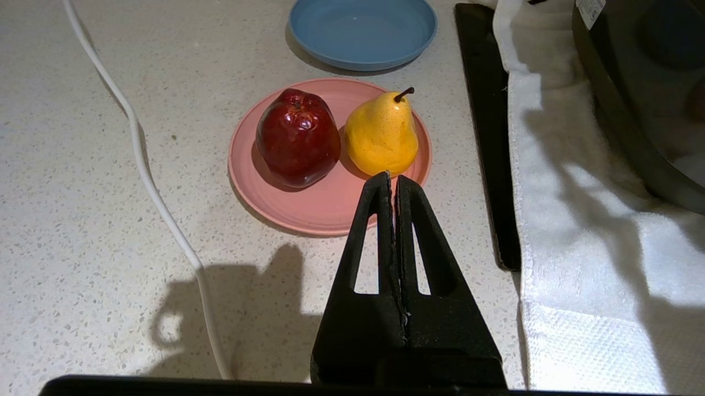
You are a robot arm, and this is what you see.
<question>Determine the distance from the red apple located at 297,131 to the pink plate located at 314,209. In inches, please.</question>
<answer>Approximately 3.2 inches.</answer>
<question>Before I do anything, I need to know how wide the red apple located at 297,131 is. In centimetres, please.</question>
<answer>Approximately 6.9 centimetres.</answer>
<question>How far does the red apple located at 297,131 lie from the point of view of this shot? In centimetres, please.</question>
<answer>Approximately 29.5 centimetres.</answer>
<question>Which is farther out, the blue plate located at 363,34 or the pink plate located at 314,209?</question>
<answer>The blue plate.</answer>
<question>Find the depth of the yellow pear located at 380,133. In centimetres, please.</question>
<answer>Approximately 31.5 centimetres.</answer>
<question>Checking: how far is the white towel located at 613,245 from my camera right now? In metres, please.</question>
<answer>Approximately 0.326 metres.</answer>
